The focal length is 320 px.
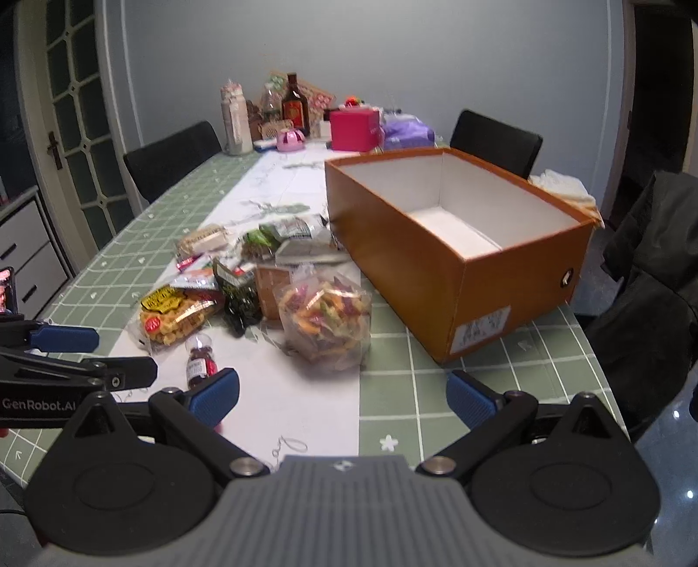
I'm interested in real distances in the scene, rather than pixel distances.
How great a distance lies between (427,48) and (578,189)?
73.9cm

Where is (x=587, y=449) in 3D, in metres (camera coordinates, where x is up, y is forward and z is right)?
(-0.034, 0.051, 0.053)

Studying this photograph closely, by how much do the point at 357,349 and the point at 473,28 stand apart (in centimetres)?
123.1

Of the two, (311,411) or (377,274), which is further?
(377,274)

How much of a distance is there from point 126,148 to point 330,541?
1652 mm

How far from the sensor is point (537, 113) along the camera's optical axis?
38.96 inches

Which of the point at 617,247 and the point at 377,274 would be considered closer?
the point at 377,274

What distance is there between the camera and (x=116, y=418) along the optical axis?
0.065 metres

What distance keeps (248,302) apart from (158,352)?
11.9 centimetres

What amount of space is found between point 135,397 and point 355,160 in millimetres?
415

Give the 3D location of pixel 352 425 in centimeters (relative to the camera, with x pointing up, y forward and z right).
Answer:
(-10.6, 25.0, 0.6)

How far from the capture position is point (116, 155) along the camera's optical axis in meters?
1.280

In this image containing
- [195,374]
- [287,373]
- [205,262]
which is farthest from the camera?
[205,262]

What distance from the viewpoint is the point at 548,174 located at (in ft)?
3.261

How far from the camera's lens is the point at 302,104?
1.034 meters

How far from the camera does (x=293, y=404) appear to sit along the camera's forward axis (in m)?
0.267

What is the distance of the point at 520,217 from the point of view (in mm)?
388

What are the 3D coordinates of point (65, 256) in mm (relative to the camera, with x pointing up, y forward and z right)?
(243, 1514, -1791)

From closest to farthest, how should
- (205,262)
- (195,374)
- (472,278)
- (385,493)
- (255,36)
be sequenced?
(385,493) < (472,278) < (195,374) < (205,262) < (255,36)

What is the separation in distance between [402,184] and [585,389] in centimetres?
39.8

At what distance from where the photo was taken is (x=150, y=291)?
40.7cm

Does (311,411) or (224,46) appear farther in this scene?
(224,46)

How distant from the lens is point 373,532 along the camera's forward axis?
39 mm
